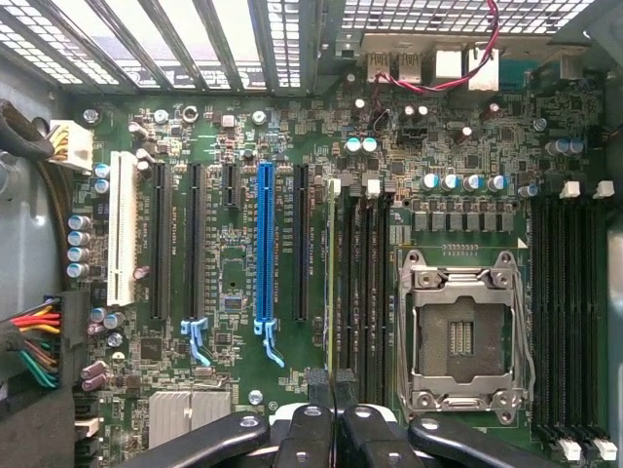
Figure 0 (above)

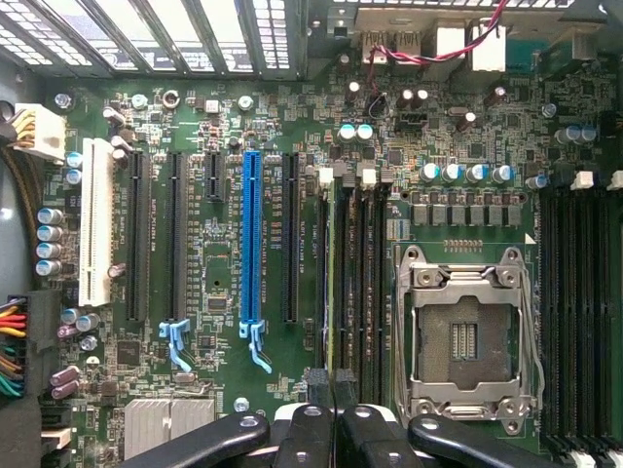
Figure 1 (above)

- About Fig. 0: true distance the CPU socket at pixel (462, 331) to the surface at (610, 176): 13.0 centimeters
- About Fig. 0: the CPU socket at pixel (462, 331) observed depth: 22.6 centimeters
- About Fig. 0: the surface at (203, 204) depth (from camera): 22.3 centimeters
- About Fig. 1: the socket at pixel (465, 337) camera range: 21.1 centimeters
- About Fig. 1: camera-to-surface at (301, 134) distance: 21.5 centimeters
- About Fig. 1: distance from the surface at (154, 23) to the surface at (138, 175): 7.5 centimeters
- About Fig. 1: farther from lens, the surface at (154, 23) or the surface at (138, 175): The surface at (138, 175)
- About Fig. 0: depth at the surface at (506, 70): 22.3 centimeters
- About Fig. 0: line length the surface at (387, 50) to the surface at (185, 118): 12.3 centimeters
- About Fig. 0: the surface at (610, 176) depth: 22.9 centimeters
